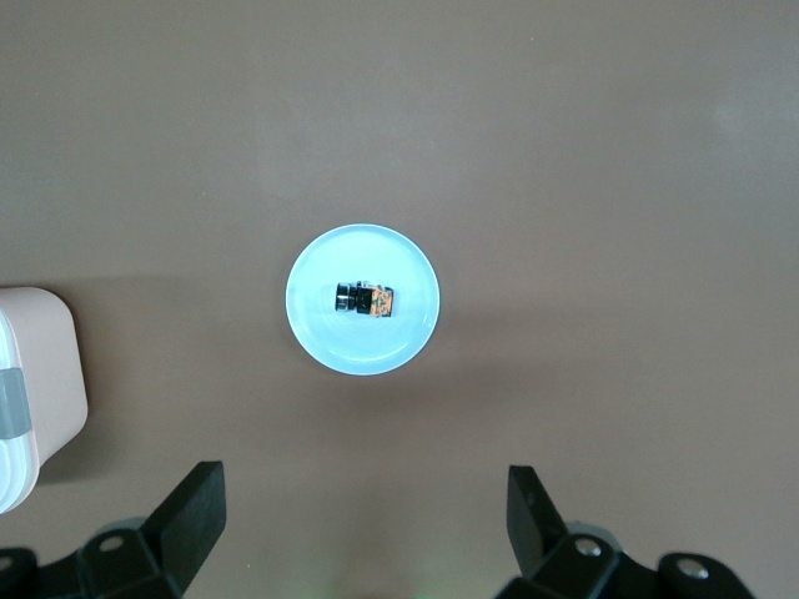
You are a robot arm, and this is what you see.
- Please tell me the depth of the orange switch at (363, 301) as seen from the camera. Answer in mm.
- Roughly 572 mm.
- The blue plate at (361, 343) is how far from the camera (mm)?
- Roughly 605 mm.
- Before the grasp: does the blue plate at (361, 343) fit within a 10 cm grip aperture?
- No.
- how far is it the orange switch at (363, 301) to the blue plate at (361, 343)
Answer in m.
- Roughly 0.063 m.
